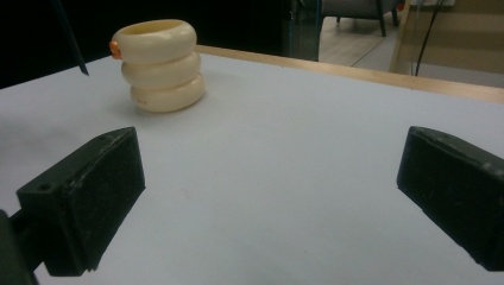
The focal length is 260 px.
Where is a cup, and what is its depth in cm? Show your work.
Pixel: (163, 65)
Edges: (122, 74), (200, 58)
Size in the image = √((200 - 122)² + (74 - 58)²) = 80 px
Physical size ≈ 9.8 cm
Depth = focal length × physical size / size in the image = 260 × 9.8 / 80 = 31.9 cm
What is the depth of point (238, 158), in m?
0.253
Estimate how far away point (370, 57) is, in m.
2.434
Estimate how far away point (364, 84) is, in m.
0.364
